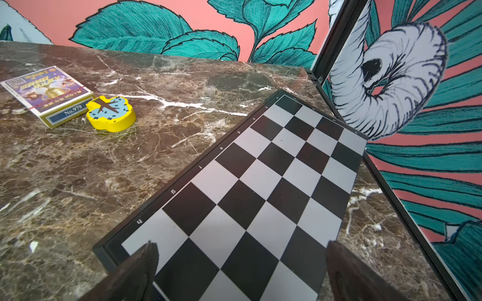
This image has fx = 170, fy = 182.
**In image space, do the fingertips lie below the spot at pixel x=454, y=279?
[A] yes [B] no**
B

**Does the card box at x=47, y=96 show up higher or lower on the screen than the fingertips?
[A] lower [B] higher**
B

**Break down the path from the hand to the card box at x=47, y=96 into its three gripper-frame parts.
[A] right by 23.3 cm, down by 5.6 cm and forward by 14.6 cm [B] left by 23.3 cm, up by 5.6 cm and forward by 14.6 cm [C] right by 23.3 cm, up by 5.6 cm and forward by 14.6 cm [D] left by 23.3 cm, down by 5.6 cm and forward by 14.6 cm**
B

